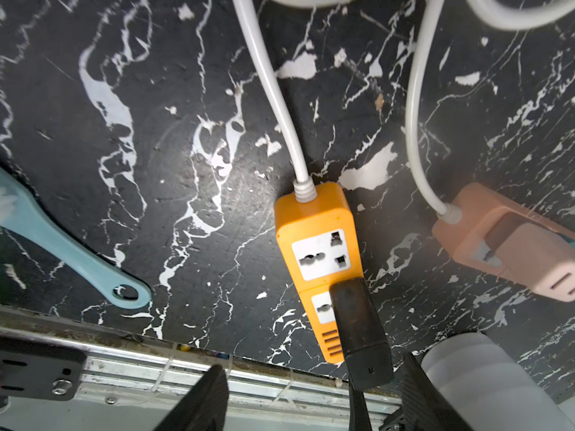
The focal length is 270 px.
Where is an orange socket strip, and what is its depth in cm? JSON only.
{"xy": [316, 236], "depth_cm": 16.1}
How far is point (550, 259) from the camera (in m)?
0.147
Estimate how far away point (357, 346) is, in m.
0.147
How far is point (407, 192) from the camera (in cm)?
19.4
